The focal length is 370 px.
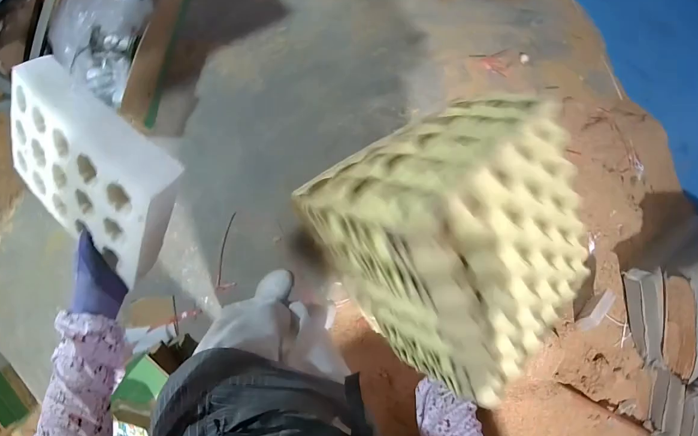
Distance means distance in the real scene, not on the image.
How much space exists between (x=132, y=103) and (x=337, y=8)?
85.2cm

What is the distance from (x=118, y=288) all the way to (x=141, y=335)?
2.924 feet

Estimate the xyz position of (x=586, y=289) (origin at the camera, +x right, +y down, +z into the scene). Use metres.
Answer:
(1.184, 0.319, 1.530)

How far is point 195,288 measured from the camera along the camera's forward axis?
122.2cm

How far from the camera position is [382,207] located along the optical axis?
325mm

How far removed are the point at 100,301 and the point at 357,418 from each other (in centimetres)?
36.3

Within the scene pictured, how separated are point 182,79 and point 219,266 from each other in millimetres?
720

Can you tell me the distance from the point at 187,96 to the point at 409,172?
3.800 ft

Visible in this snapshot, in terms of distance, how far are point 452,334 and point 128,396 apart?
0.89 m

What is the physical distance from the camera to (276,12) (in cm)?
127.3

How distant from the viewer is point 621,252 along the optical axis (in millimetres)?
1460

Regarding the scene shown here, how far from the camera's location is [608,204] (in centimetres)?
147.9

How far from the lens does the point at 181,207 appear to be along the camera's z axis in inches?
47.77

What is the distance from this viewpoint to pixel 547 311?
1.443ft

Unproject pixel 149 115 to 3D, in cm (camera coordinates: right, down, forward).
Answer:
(-71.1, -38.9, 115.6)

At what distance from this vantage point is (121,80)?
87.8 cm

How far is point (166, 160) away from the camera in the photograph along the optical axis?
0.32m

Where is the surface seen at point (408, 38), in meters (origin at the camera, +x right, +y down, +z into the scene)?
(0.247, -0.743, 1.372)
